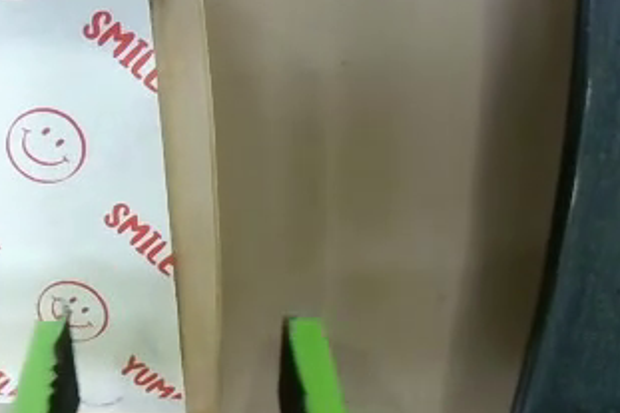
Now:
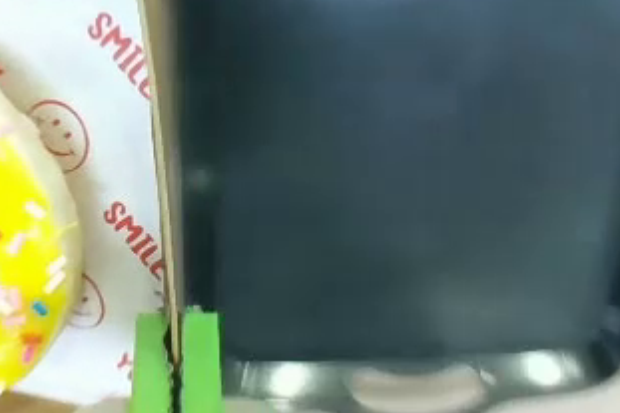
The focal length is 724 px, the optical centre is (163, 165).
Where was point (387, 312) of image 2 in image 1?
out of view
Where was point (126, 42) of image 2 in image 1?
moved
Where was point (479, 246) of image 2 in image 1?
out of view
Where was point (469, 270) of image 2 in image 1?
out of view
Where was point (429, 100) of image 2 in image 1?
out of view
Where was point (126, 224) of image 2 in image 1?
moved
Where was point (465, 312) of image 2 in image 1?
out of view
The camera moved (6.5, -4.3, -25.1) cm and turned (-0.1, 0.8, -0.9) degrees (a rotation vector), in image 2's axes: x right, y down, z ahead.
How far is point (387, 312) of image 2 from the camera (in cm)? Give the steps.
Same point in image 1: out of view, so can't triangulate
Estimated depth ≈ 40.6 cm
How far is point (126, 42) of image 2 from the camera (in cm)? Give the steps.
Same point in image 1: it moved, so can't triangulate
Estimated depth ≈ 13.7 cm
